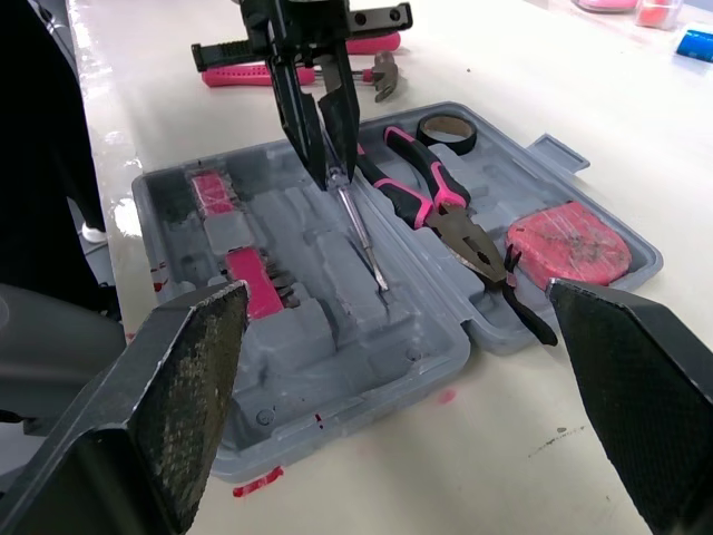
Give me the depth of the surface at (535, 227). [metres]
0.24 metres
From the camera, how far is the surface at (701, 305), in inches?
9 inches
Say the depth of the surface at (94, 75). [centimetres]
41 centimetres
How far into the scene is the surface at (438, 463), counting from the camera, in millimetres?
175 millimetres
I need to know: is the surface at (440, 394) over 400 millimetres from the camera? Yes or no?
no
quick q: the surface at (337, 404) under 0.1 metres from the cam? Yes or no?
no
